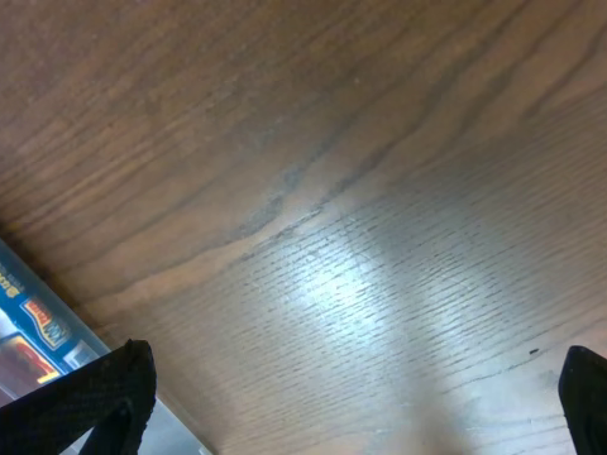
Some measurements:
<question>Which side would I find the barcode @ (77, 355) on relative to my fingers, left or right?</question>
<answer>Confirmed: left.</answer>
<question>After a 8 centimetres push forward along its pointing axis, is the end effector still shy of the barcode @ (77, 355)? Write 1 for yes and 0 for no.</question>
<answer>1</answer>
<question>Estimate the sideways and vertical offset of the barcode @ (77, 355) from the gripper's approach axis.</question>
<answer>The gripper should go 17.6 centimetres left and 11.0 centimetres down.</answer>
